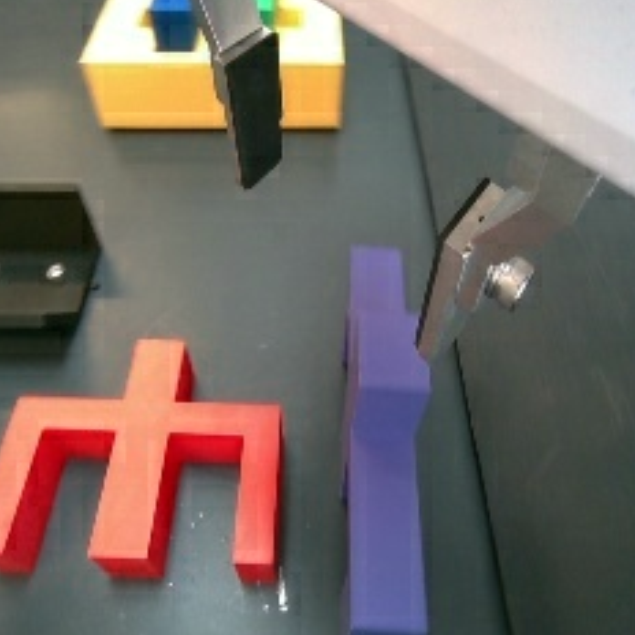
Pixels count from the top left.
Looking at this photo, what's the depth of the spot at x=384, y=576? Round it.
Relative to the camera, the spot at x=384, y=576 sits at a depth of 0.17 m.

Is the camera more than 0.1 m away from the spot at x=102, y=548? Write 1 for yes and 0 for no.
1

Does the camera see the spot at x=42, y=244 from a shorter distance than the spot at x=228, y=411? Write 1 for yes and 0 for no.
0

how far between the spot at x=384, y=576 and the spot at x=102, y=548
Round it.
A string stretched from the spot at x=384, y=576 to the spot at x=102, y=548 would measure 0.14 m.

